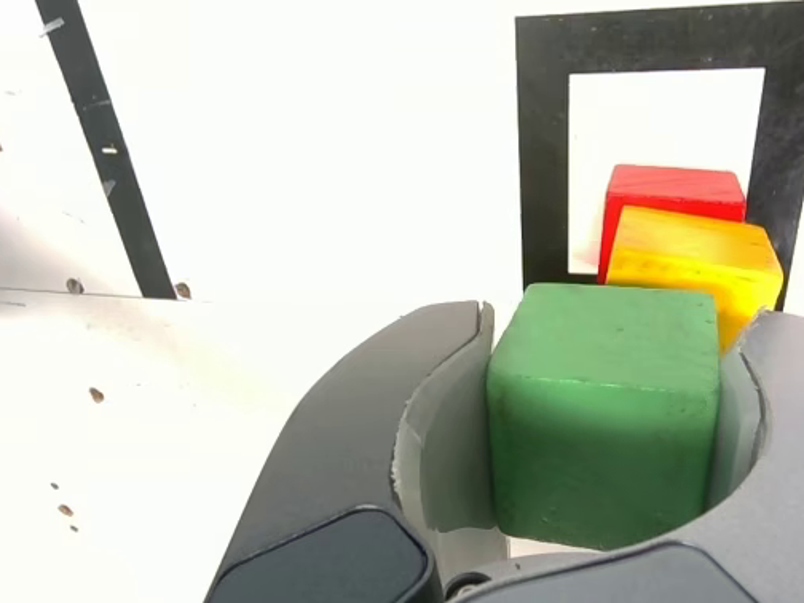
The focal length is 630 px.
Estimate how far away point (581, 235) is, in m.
0.232
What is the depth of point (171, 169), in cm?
26.1
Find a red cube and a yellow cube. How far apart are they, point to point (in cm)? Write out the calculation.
Red cube: at (678, 190), depth: about 18.4 cm
Yellow cube: at (675, 251), depth: about 14.8 cm
Offset in the image plane: about 2.8 cm
Depth offset = 18.4 - 14.8 = 3.6 cm
Distance = sqrt(offset in the image plane^2 + depth offset^2) = sqrt(2.8^2 + 3.6^2) = 4.6 cm
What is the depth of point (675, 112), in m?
0.204
